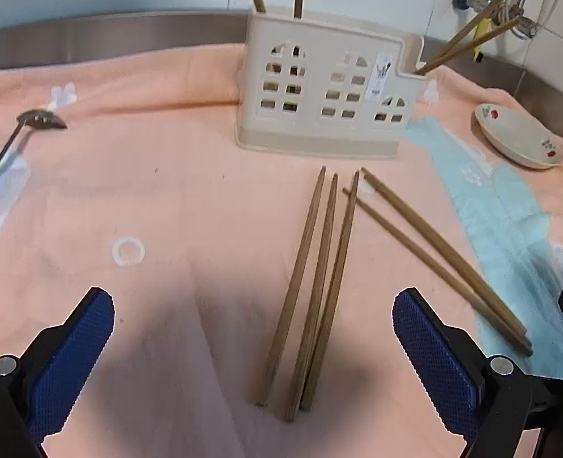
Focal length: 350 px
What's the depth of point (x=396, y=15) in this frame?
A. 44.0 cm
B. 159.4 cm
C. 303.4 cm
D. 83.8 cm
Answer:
A
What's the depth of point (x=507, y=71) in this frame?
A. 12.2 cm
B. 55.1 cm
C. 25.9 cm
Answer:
B
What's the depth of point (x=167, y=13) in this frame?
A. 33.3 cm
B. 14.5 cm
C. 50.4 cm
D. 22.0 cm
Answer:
A
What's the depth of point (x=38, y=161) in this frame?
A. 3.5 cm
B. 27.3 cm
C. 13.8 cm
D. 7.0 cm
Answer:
B
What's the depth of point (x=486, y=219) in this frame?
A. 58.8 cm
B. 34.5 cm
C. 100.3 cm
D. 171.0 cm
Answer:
B
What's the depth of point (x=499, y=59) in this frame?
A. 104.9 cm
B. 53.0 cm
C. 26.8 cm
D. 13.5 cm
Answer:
B
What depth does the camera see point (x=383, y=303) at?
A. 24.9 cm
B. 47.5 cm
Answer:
A
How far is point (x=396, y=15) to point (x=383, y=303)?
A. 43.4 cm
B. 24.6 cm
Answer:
A
